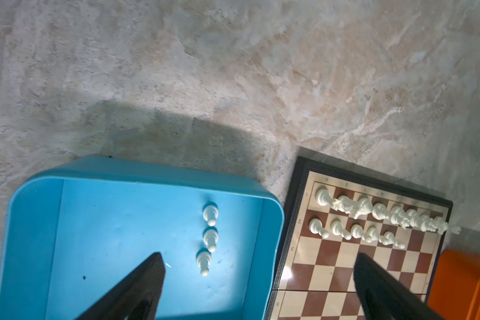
Turned upside down by a half turn, would the image show the white pawn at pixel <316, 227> in its right half?
Answer: no
On which side should I place a label so it sits over the white pawn, left or right?
Answer: right
If x were measured rightward from the left edge, which of the blue tray at pixel <99, 211> and the image centre would have the higher x, the object or the centre?
Answer: the centre
For a person standing where the camera is and facing the same way, which hand, right or left, is farther from the board at pixel <314, 292>?
Answer: left
If the blue tray at pixel <99, 211> were pushed to the left in the image, would it end up nearer the photo's centre?
Answer: no
If you stood opposite the camera facing the lens, which side is the board at pixel <314, 292> on, left or right?
Answer: left
